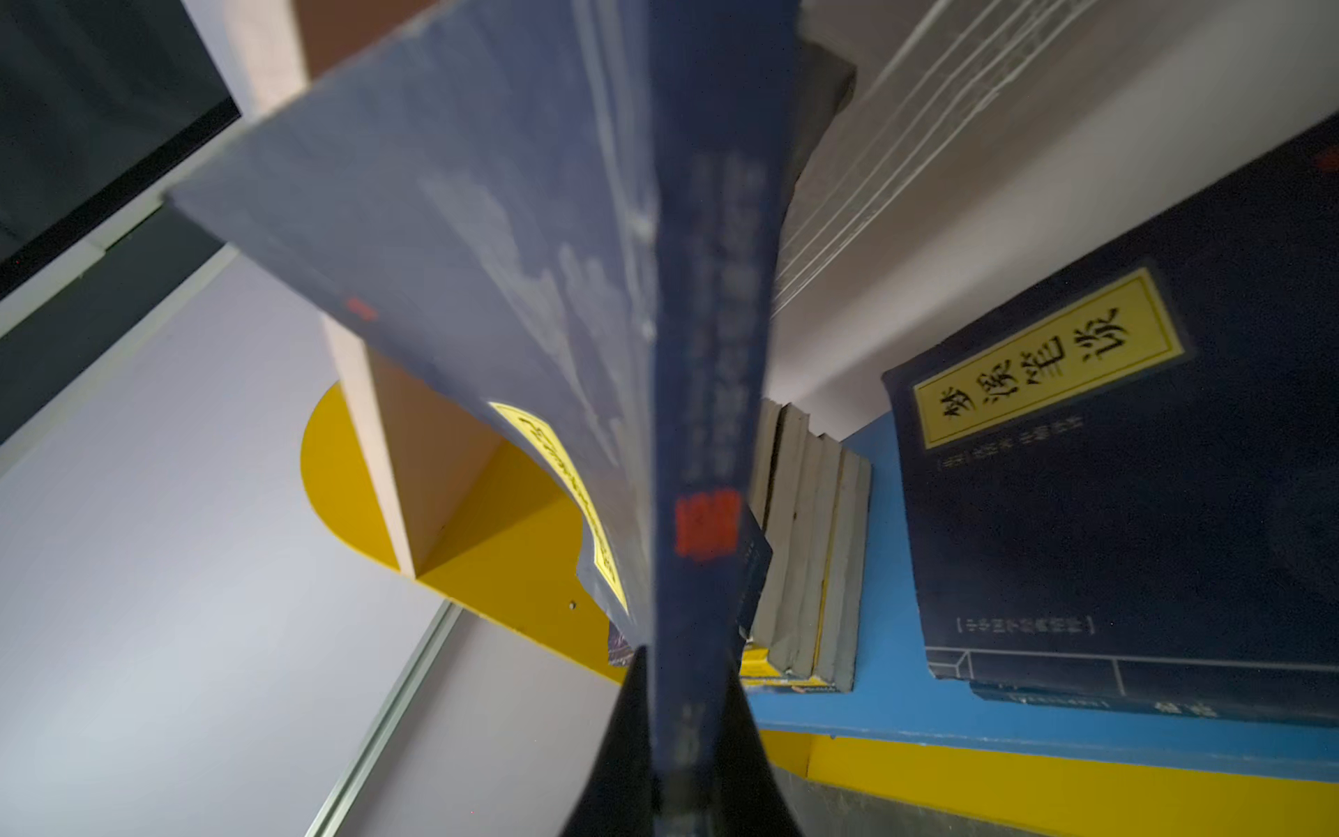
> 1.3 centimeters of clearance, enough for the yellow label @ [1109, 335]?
No
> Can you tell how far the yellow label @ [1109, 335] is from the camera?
Approximately 15.4 centimeters
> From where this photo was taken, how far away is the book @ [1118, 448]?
Approximately 14.6 centimeters
